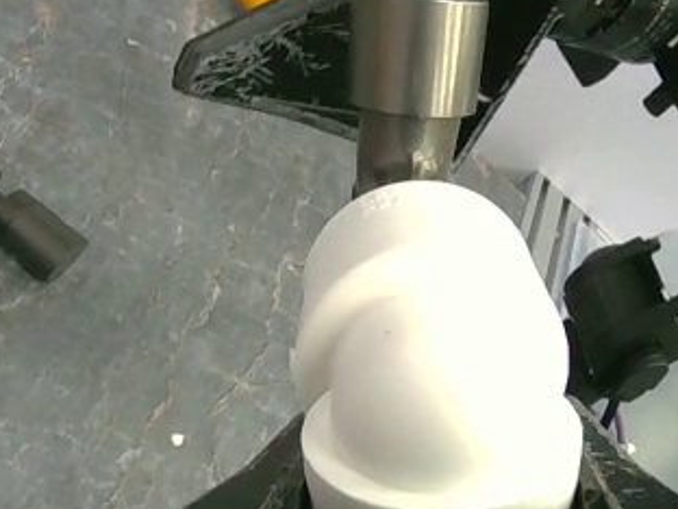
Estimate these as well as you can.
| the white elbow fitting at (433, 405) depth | 9.5 cm |
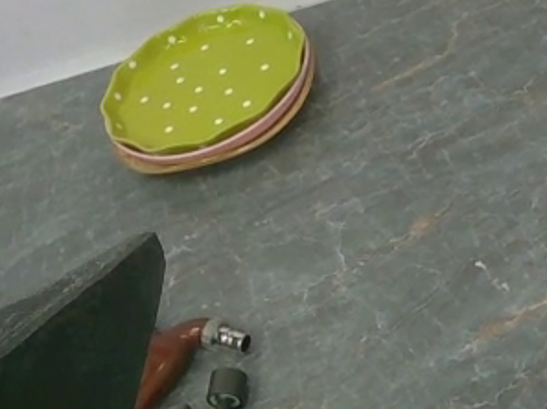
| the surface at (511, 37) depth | 60.7 cm |
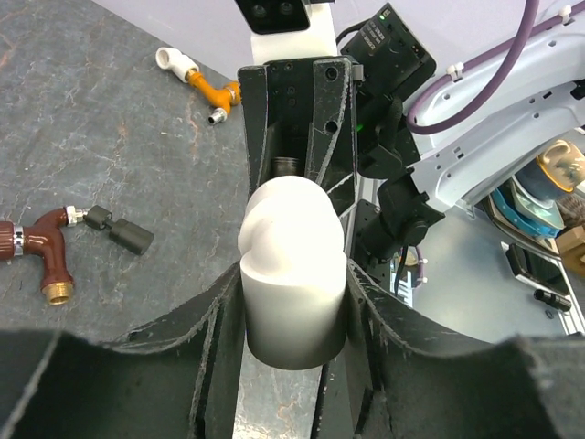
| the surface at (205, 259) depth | 44.4 cm |
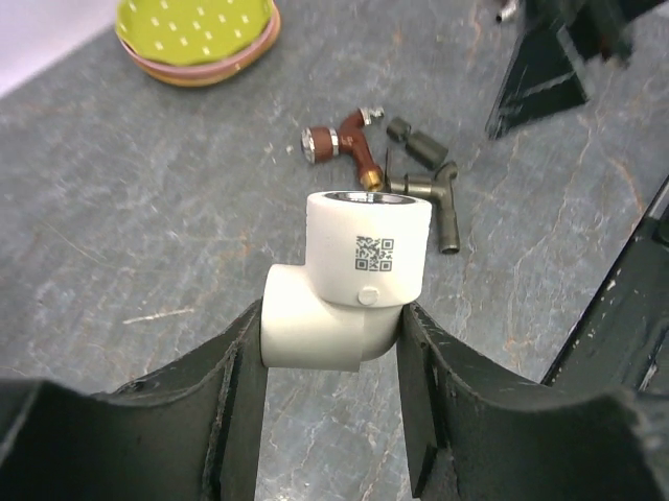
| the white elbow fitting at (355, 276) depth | 11.5 cm |
